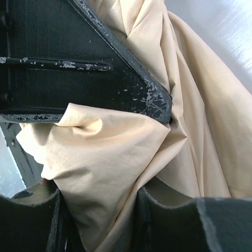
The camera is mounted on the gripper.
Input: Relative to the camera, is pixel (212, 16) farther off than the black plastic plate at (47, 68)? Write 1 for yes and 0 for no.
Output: 1
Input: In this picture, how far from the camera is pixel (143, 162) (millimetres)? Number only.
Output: 91
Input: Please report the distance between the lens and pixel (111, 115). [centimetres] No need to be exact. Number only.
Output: 9
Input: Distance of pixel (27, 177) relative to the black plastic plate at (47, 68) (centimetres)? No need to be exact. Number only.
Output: 33
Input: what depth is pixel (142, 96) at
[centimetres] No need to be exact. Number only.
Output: 9
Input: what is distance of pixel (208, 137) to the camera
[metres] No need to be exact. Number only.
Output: 0.13
